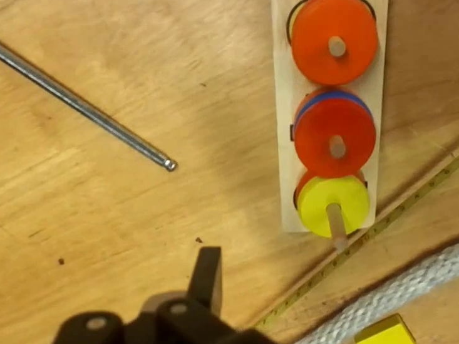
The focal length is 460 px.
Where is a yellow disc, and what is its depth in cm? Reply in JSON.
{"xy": [320, 209], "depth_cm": 23.1}
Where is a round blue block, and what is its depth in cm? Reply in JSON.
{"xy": [335, 94], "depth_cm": 20.9}
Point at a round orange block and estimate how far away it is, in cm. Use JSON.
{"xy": [335, 139], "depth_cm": 20.4}
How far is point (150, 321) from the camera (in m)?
0.115
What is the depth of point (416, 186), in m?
0.266
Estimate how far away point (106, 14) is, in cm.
23.7
